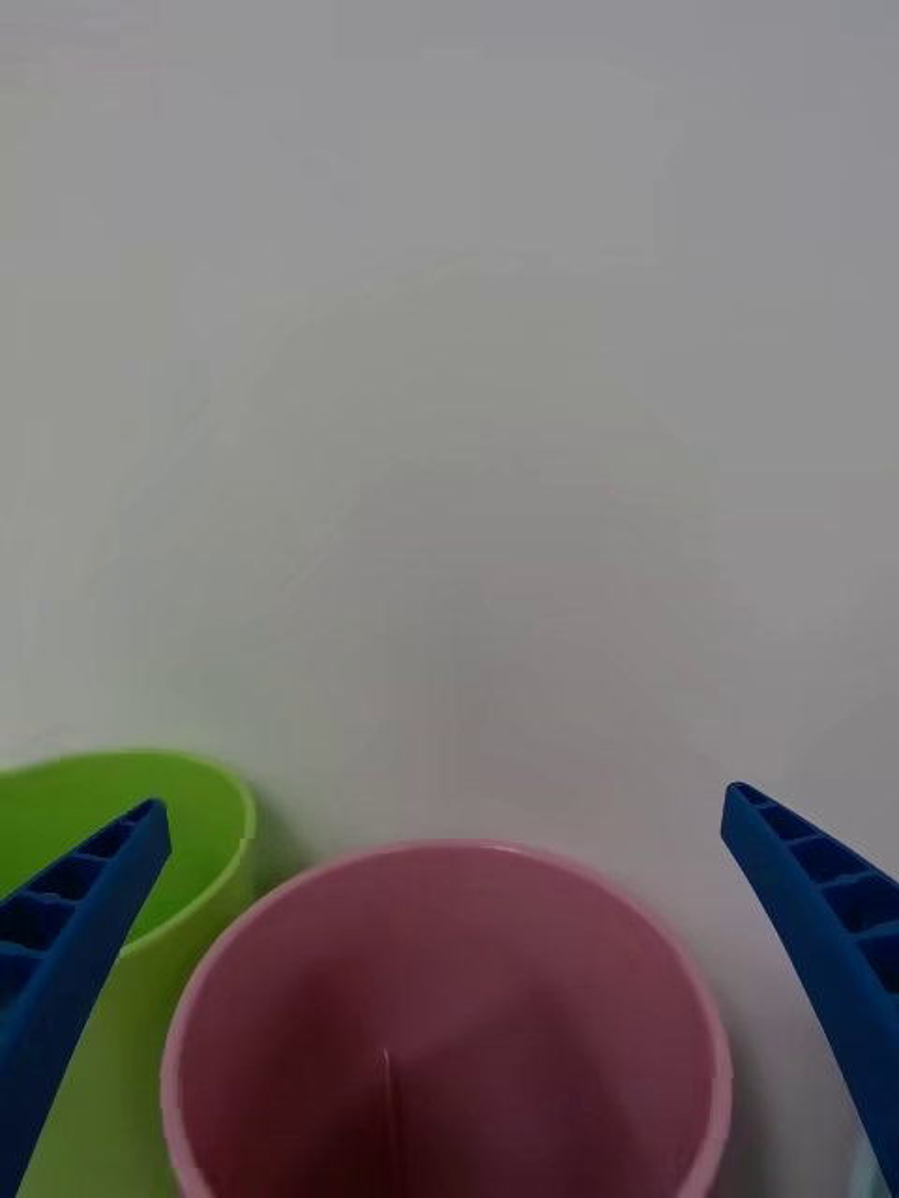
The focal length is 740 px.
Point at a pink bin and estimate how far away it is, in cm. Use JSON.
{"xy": [441, 1017], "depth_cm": 30.5}
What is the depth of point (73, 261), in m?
0.322
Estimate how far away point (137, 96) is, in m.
0.283
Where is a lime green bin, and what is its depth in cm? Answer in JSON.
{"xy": [103, 1125], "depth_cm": 26.4}
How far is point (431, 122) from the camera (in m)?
0.234
